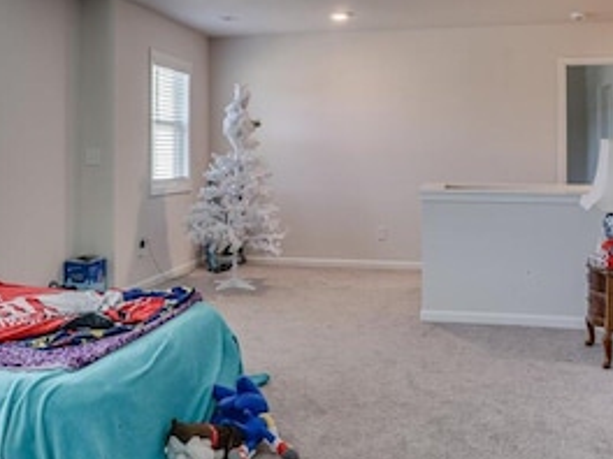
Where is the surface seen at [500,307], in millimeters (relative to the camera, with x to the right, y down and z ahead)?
(1289, 499, 4855)

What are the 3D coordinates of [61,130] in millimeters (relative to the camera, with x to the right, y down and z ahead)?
(-1850, -749, 5099)

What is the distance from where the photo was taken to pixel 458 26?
261 inches

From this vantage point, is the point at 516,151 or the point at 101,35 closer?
the point at 101,35

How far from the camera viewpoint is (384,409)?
3319mm

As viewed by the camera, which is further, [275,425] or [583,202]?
[583,202]

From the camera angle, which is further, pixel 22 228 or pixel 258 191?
pixel 258 191

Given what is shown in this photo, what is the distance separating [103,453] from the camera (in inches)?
87.2

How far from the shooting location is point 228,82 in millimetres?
7214

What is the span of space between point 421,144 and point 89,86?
328cm

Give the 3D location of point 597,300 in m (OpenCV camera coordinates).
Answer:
(1.66, 0.38, 4.16)

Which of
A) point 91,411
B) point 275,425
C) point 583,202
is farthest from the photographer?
point 583,202

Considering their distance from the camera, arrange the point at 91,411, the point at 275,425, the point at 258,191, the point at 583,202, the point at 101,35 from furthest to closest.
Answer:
the point at 258,191 > the point at 101,35 > the point at 583,202 > the point at 275,425 > the point at 91,411

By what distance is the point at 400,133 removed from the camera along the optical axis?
6.94 meters

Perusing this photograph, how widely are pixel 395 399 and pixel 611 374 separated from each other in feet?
4.11

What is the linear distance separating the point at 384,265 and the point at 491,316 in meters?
2.27

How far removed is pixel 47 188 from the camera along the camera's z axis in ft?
16.3

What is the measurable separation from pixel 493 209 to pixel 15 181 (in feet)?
10.5

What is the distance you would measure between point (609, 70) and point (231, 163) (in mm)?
3593

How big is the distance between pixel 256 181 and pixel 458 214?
2.06 m

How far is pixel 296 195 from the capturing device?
23.7 ft

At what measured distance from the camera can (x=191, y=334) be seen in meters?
2.96

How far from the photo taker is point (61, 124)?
509cm
